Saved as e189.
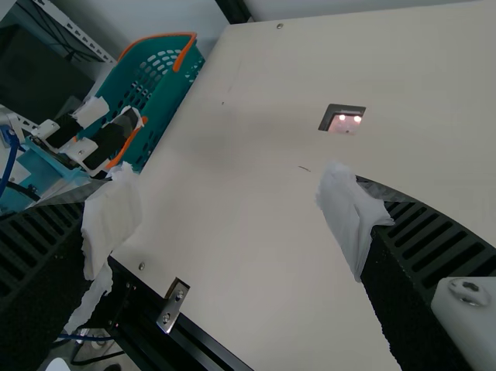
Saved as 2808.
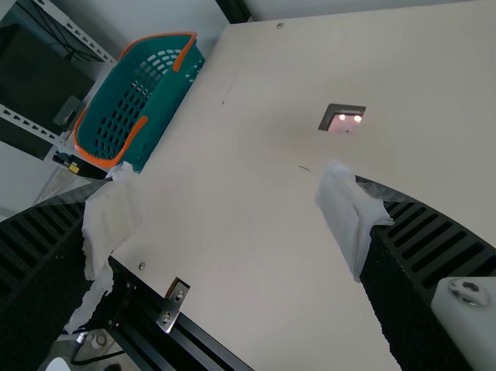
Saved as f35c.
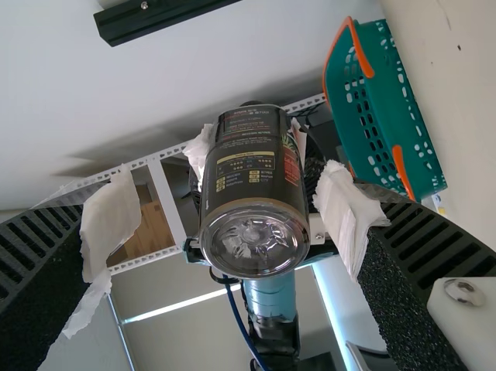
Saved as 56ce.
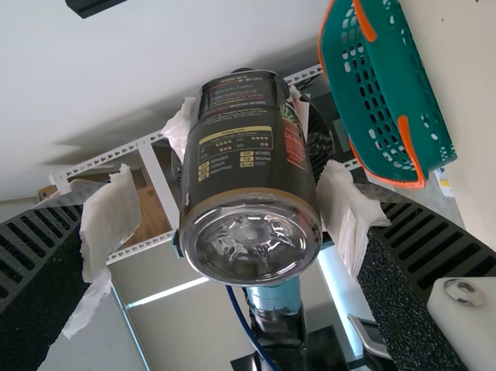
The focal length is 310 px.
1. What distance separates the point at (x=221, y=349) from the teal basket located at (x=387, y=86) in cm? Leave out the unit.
262.3
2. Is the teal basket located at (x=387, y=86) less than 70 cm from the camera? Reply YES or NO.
YES
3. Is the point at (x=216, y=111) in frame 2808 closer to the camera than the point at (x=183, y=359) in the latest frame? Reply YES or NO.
YES
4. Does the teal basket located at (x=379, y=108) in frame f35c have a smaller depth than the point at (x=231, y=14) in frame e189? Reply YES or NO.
YES
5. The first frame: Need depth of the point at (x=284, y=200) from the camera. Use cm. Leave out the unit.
46.4
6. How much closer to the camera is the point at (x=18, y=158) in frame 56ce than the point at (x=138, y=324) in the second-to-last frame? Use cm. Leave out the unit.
137.9
